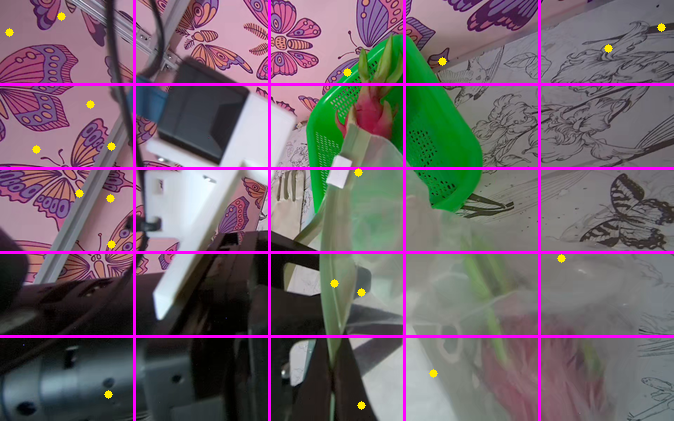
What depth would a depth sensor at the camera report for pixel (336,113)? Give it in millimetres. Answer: 549 millimeters
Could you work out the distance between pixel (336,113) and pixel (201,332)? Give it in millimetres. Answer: 532 millimeters
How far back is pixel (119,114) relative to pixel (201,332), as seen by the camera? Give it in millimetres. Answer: 491 millimeters
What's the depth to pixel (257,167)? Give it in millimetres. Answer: 94 millimeters
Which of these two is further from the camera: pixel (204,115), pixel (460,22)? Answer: pixel (460,22)
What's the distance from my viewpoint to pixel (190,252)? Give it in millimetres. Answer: 90 millimeters
